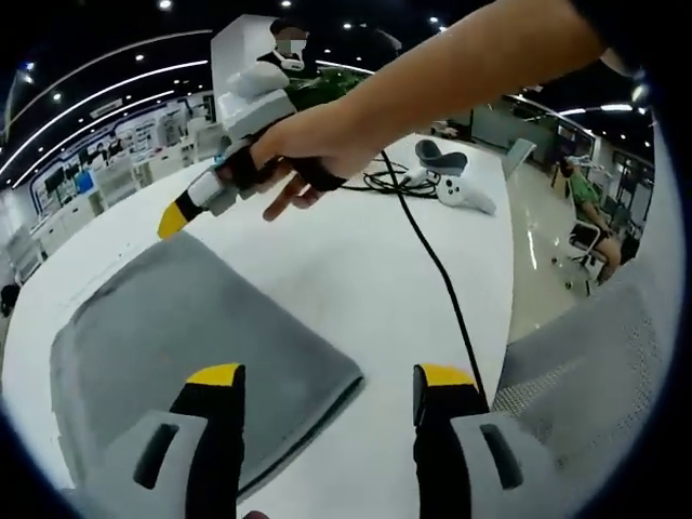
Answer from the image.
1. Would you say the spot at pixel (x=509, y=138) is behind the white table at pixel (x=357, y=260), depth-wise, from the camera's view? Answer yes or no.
Yes.
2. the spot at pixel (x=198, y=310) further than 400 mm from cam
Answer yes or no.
No.
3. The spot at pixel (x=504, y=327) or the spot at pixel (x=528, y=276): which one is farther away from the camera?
The spot at pixel (x=528, y=276).
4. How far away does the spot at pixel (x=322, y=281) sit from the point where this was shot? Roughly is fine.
About 259 mm.
